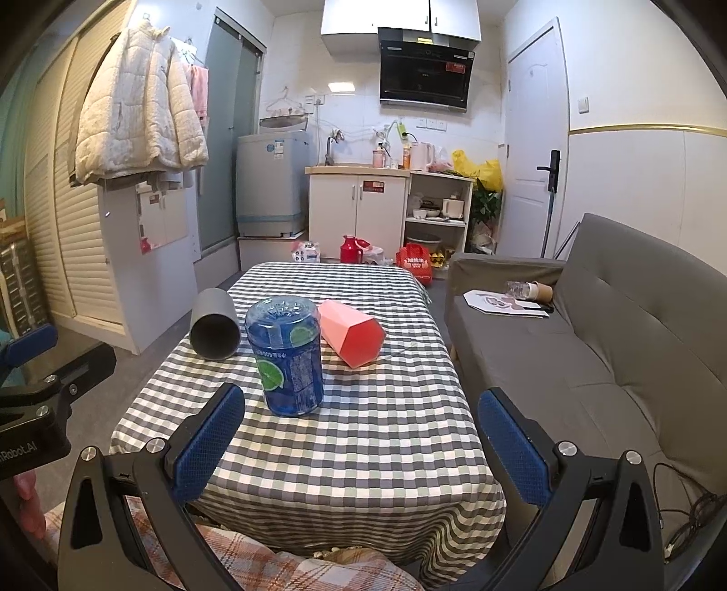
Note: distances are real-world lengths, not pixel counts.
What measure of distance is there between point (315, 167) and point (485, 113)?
60.34 inches

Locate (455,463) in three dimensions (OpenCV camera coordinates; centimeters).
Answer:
(8.5, 14.6, 22.0)

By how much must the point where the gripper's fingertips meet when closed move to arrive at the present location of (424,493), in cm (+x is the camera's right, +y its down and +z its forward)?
(5.0, 12.2, 6.5)

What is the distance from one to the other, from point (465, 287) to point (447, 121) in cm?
169.8

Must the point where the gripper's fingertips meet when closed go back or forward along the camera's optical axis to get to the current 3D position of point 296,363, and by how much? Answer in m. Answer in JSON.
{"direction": "forward", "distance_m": 0.111}

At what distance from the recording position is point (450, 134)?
6.463 ft

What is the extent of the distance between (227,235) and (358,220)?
3.308 ft

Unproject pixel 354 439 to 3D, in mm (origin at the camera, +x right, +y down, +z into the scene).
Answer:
(-9, 128, 247)

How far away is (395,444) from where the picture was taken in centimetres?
24.6

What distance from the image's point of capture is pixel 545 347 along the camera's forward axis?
761 mm

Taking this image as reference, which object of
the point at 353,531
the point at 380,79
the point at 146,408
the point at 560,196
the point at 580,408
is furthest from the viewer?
the point at 380,79

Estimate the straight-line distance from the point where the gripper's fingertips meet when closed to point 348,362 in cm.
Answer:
21.3

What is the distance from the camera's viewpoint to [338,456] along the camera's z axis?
22.9 cm

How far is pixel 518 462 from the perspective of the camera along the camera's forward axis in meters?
0.069

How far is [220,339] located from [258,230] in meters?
1.839

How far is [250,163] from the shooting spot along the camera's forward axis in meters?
1.755

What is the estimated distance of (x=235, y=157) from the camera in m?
1.806

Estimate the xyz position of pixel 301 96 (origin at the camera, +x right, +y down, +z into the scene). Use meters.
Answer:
(-0.546, -1.830, 1.910)

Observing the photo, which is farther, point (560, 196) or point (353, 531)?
point (560, 196)

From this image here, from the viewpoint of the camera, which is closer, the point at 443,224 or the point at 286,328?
the point at 286,328

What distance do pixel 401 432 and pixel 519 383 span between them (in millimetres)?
509

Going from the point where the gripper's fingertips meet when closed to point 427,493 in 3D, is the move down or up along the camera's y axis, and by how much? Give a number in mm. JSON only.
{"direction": "down", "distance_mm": 122}

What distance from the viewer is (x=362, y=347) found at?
344mm

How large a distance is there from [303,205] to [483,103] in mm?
1799

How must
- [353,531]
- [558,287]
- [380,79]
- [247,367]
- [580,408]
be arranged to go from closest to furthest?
[353,531]
[247,367]
[580,408]
[558,287]
[380,79]

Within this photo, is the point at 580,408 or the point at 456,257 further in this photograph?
the point at 456,257

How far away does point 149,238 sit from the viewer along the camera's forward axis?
1061 millimetres
